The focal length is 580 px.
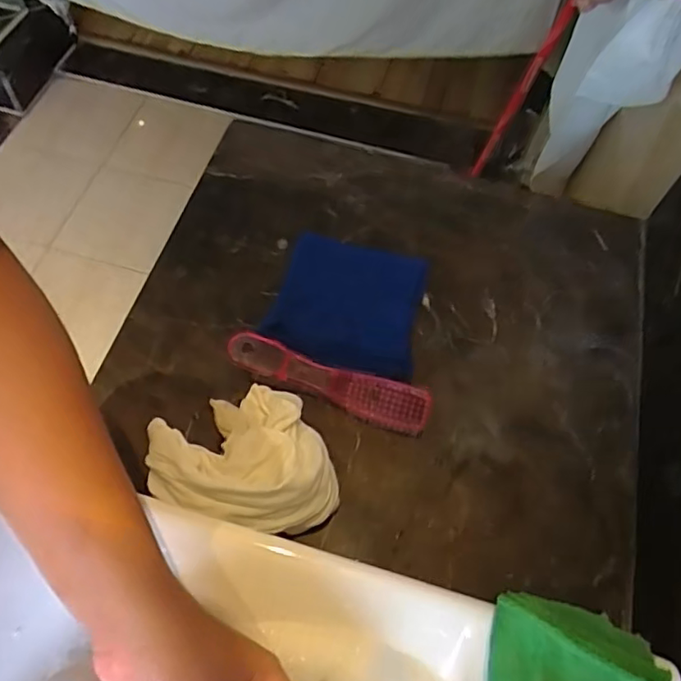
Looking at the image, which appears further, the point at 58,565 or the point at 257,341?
the point at 257,341

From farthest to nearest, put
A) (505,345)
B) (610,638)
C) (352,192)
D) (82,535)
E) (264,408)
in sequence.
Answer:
1. (352,192)
2. (505,345)
3. (264,408)
4. (610,638)
5. (82,535)

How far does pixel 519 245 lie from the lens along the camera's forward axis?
2.080ft

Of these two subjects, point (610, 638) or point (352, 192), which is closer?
point (610, 638)

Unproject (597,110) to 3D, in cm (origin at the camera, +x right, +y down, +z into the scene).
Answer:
(36.5, -32.6, 86.0)

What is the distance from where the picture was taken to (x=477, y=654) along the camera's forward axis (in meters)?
0.335

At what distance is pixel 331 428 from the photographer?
20.91 inches

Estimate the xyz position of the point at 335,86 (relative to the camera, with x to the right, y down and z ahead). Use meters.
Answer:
(-0.016, -0.689, 1.610)

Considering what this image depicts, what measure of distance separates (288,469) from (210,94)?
4.865 feet

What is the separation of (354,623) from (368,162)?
51.5 cm

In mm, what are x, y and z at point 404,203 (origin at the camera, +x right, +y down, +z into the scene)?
(71, -155, 671)

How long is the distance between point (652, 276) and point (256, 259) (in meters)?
0.406

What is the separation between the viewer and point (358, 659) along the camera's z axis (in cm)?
34.3

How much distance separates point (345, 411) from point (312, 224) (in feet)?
0.750

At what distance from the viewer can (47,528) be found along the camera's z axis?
270 mm

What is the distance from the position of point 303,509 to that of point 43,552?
0.201m

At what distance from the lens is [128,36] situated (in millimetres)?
1694

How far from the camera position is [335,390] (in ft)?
1.693

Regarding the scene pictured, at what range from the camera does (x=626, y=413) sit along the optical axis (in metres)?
0.555

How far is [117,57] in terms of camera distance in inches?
70.20

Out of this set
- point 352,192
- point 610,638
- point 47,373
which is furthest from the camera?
point 352,192

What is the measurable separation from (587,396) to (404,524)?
210 millimetres

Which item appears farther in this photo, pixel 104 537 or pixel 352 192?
pixel 352 192
